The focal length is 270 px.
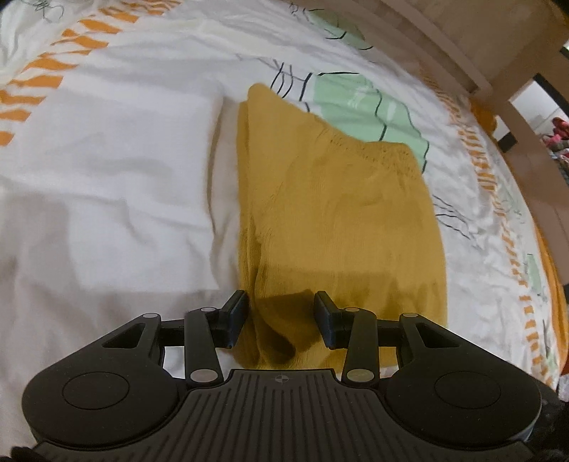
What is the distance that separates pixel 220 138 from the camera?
0.624ft

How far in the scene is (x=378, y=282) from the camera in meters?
0.165

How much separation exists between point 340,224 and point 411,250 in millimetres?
72

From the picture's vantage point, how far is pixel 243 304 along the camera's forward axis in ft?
0.399

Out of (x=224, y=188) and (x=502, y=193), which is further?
(x=502, y=193)

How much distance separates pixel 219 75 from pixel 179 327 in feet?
0.800

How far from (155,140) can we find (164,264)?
0.091 m

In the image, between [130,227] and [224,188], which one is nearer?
[130,227]

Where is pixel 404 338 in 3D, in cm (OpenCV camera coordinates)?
(4.3, 3.5, 8.0)

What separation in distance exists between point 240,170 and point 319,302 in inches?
4.33

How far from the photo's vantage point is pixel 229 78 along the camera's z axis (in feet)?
0.766

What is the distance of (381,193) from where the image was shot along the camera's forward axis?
20.0 cm

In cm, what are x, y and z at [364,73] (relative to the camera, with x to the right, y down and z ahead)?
(15.5, -30.4, 40.2)

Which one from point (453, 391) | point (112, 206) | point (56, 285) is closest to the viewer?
point (453, 391)

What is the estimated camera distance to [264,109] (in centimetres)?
18.1

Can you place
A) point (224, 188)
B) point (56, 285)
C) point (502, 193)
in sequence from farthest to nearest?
point (502, 193) > point (224, 188) > point (56, 285)

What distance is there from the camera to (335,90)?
12.58 inches

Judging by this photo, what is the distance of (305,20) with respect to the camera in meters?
0.476

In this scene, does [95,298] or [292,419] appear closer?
[292,419]

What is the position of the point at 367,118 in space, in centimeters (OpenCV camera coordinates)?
(12.0, -16.5, 32.5)

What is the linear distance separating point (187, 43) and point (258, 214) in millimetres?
259

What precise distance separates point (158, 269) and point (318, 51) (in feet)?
1.440

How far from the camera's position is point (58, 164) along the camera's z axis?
0.400ft
